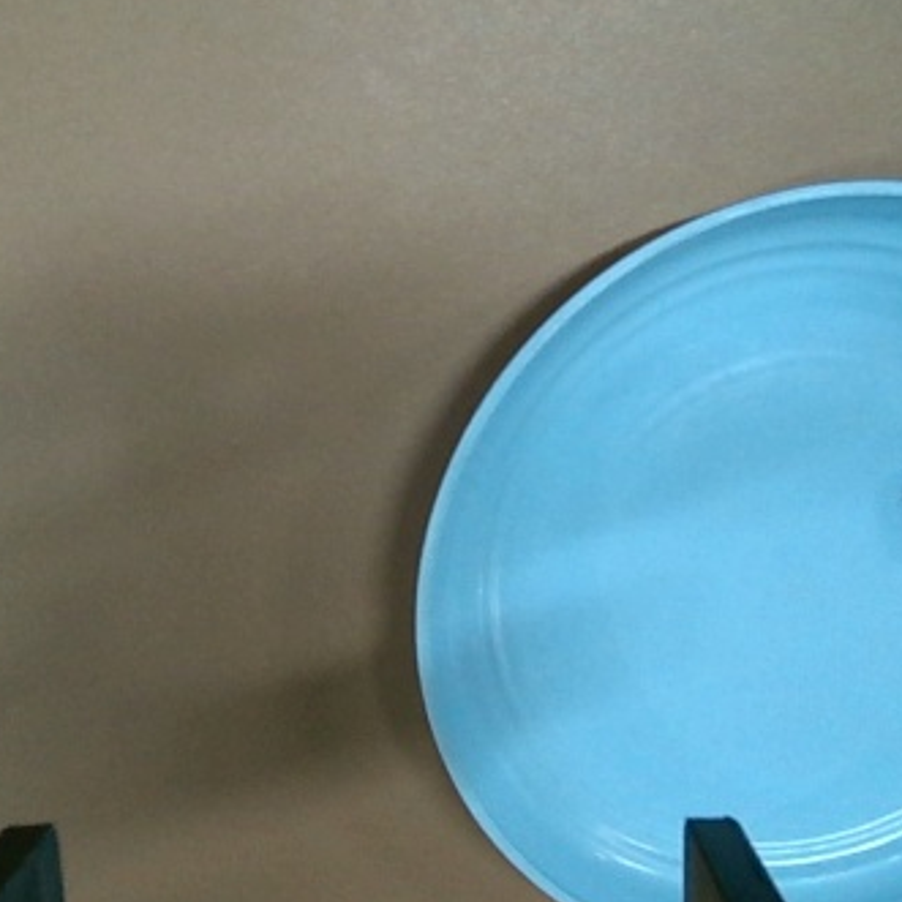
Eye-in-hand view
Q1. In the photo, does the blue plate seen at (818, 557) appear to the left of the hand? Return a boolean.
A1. false

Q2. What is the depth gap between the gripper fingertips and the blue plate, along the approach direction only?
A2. About 104 millimeters along the axis.

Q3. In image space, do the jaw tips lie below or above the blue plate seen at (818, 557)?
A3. In the picture, the jaw tips are below the blue plate seen at (818, 557).

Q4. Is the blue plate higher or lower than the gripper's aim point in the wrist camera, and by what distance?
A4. Moving 21 millimeters up aligns it.

